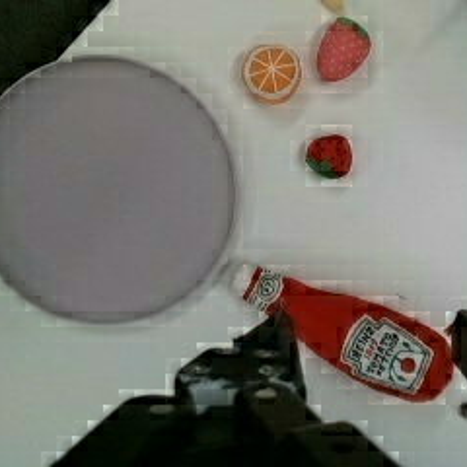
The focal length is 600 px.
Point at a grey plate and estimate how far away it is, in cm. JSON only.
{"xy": [102, 191], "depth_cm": 55.9}
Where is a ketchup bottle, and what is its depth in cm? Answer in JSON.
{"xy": [355, 337], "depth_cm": 53.2}
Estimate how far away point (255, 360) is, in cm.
12.7
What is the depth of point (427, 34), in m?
0.580
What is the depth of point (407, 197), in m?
0.584
